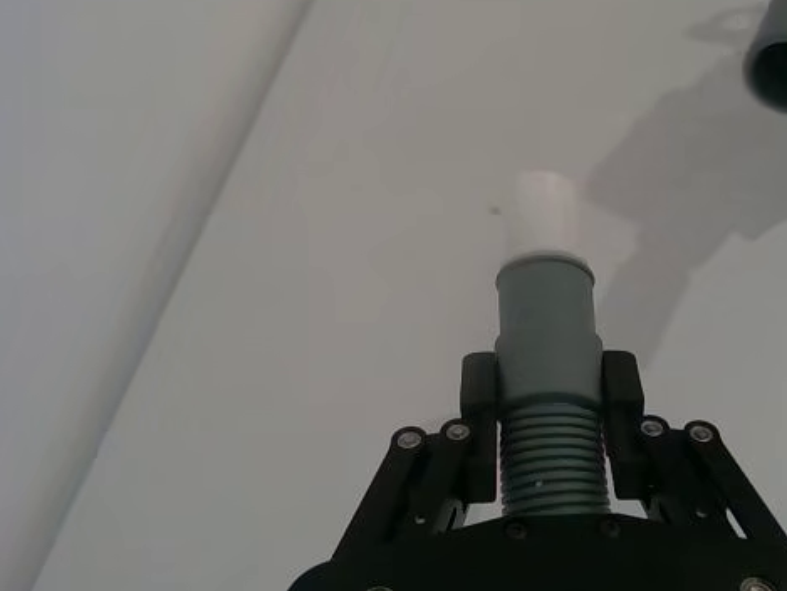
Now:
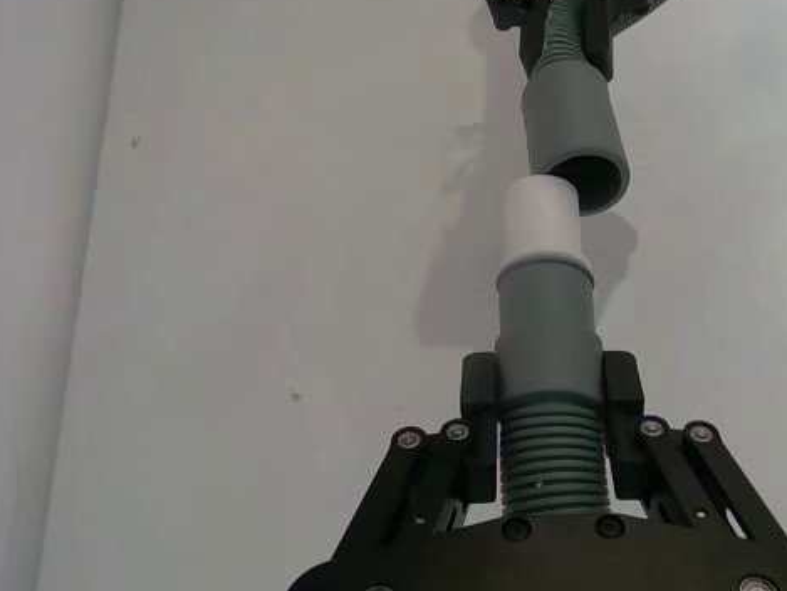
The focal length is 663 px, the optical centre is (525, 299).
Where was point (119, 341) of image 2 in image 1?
[338, 101]
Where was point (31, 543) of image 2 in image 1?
[195, 265]
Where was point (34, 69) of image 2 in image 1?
out of view
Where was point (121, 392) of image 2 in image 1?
[324, 151]
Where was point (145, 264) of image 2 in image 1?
[386, 34]
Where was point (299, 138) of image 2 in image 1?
out of view
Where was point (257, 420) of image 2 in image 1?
[457, 226]
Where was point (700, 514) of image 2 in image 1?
on the gripper
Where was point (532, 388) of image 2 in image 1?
moved
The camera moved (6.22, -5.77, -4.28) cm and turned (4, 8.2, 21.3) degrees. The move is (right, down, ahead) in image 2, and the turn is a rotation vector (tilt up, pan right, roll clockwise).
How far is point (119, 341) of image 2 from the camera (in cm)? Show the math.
Match in image 1: (338, 101)
Lens distortion: small
With the camera's turn undone = (338, 101) rotated by (-4, -8.2, -21.3) degrees = (181, 242)
Shift in y = 242 - 341 = -99 px
Pixels from centre = 242 - 299 = -57 px
Depth = (focal length * move down - pixels from centre * move ahead) / shift = (663 * (-5.77) - (-57) * (-4.28)) / (-99) = (-3825.51 - 243.96) / (-99) = -4069.47 / (-99) = 41.1 cm
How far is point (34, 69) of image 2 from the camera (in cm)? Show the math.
Match in image 1: out of view, so can't triangulate
Depth ≈ 47.5 cm
